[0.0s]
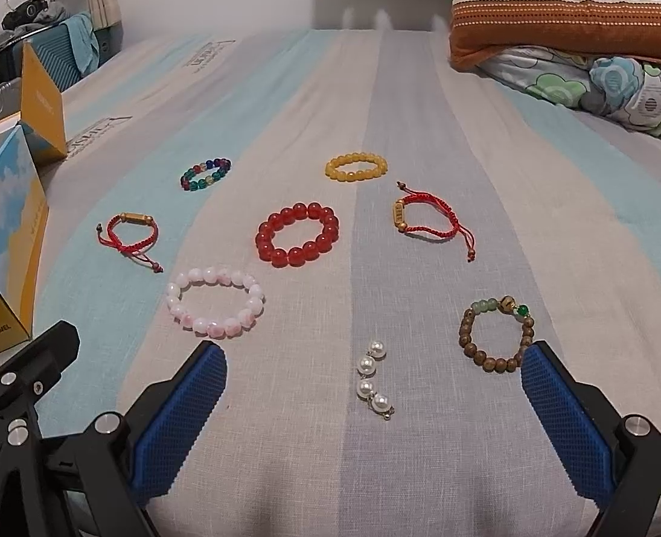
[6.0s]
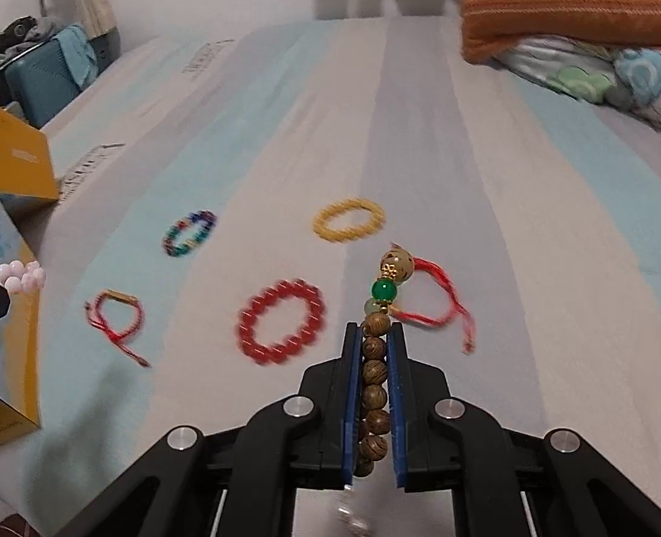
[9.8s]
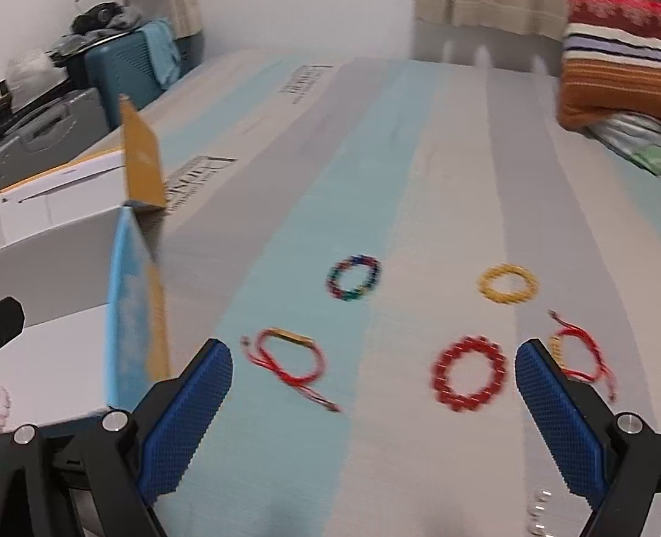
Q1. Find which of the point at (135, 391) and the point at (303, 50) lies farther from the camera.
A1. the point at (303, 50)

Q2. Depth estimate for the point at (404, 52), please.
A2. 108.4 cm

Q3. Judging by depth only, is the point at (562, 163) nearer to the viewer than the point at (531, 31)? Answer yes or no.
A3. yes

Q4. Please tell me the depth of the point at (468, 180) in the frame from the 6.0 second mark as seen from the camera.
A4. 40.7 cm

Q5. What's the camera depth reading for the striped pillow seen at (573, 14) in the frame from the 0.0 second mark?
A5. 52.8 cm

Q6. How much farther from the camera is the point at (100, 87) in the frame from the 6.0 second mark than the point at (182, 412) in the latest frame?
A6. 81.4 cm

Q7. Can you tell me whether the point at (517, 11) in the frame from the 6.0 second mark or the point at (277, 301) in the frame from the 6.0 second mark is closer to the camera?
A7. the point at (277, 301) in the frame from the 6.0 second mark

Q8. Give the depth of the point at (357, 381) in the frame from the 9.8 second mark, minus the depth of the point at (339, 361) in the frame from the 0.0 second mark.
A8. 8.9 cm

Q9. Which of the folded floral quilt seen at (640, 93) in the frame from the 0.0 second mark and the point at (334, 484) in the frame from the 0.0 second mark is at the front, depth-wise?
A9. the point at (334, 484) in the frame from the 0.0 second mark

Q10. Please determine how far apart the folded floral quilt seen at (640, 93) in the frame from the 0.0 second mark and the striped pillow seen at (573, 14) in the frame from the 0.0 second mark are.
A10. 22.6 cm

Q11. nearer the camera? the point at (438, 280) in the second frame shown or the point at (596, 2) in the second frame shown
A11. the point at (438, 280) in the second frame shown

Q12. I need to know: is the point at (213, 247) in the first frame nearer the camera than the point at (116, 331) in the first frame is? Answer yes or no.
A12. no

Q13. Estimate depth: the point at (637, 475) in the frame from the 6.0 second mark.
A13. 16.2 cm

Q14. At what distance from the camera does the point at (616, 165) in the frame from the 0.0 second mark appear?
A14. 42.6 cm

